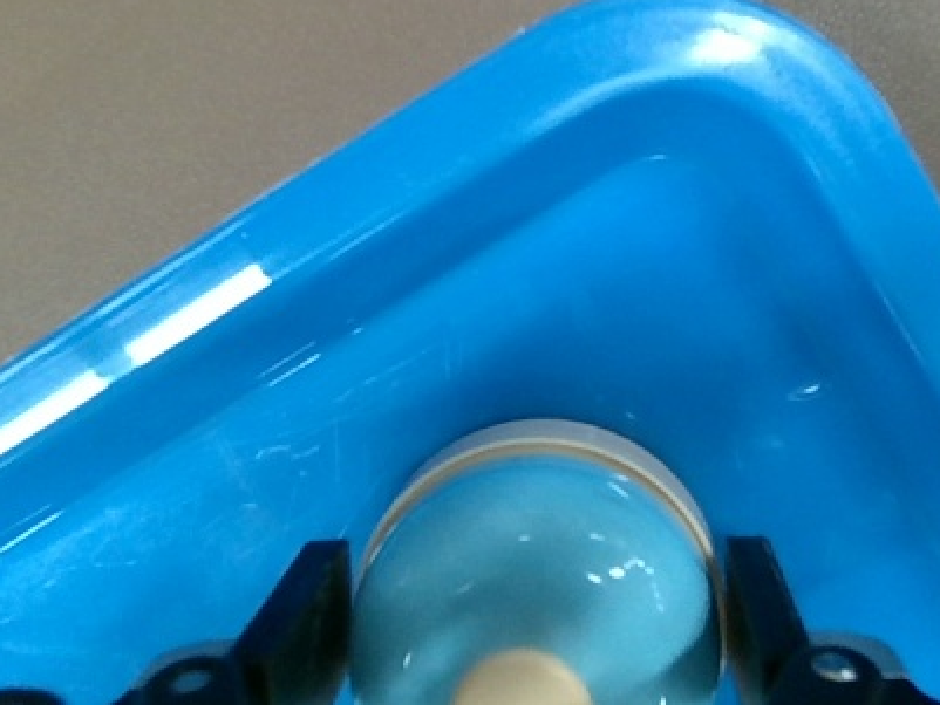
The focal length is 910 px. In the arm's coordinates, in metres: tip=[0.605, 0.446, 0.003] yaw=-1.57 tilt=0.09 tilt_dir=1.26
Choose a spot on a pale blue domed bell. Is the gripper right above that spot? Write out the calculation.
Pale blue domed bell: at (537, 584)
Spot straight below the gripper: (536, 574)
Offset right in the image ≈ 0.006 m
Offset up in the image ≈ 0.015 m
Image right, in the arm's axes = (cos(yaw), sin(yaw)) = (cos(-1.57), sin(-1.57)) = (0.001, -1.000)
Image up, in the arm's axes = (-sin(yaw), cos(yaw)) = (1.000, 0.001)
Move = offset right × image right + offset up × image up = 0.006 × (0.001, -1.000) + 0.015 × (1.000, 0.001) = (0.015, -0.006) m
New position = tip + move = (0.605, 0.446) + (0.015, -0.006) = (0.620, 0.440) m
Length of the move = √(0.015² + (-0.006)²) = 0.016 m
Lined up (within 0.02 m)? 0.016 < 0.02, so yes
